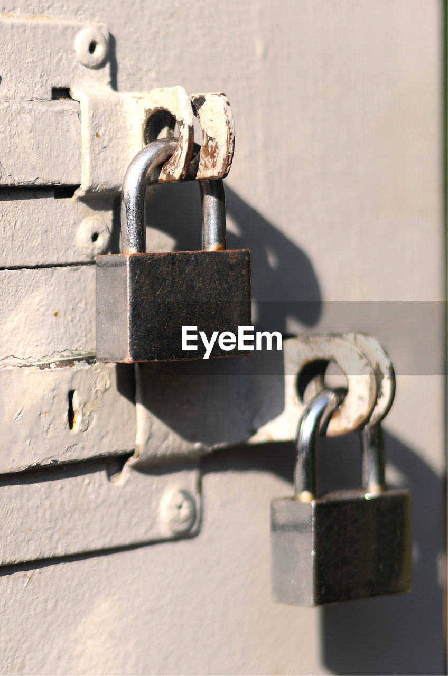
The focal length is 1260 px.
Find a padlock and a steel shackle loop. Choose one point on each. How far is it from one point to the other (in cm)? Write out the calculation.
Padlock: at (169, 280), depth ≈ 41.3 cm
Steel shackle loop: at (139, 200), depth ≈ 41.4 cm
Difference across the image ≈ 2.8 cm
Depth difference = 41.4 - 41.3 = 0.1 cm
Straight-line distance = √(difference across the image² + depth difference²) = √(2.8² + 0.1²) = 2.8 cm
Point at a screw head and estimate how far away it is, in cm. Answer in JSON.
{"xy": [178, 510], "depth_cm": 46.8}
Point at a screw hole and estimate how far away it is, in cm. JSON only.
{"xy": [70, 410], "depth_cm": 43.8}
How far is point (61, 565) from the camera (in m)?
0.447
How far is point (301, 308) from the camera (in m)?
0.494
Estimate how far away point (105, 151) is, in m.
0.431
